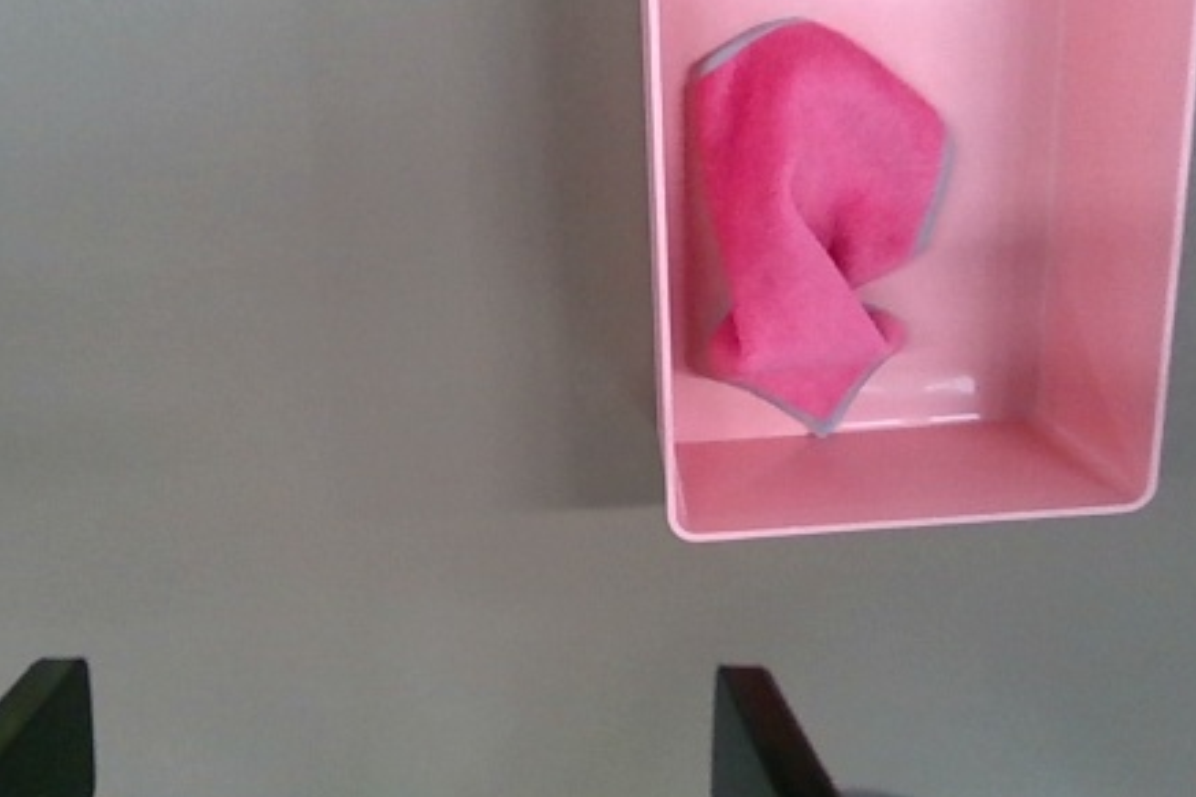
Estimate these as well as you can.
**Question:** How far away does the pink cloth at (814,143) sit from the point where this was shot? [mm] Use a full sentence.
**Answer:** The pink cloth at (814,143) lies at roughly 544 mm from the camera.

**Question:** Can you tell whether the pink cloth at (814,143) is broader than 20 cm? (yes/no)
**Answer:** no

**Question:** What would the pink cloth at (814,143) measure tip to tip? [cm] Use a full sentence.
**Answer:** The true length of the pink cloth at (814,143), not its pixel size, is 22.6 cm.

